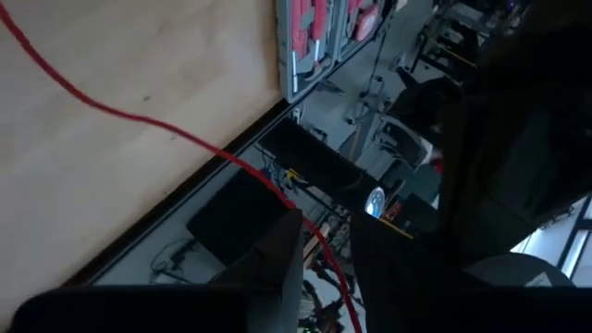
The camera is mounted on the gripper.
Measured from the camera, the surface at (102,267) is 0.381 meters away.
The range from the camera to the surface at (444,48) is 3.730 meters.
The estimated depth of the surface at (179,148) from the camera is 0.382 meters.
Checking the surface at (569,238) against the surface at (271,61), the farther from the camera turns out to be the surface at (569,238).
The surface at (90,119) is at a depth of 0.265 meters.
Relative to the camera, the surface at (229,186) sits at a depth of 2.203 meters.
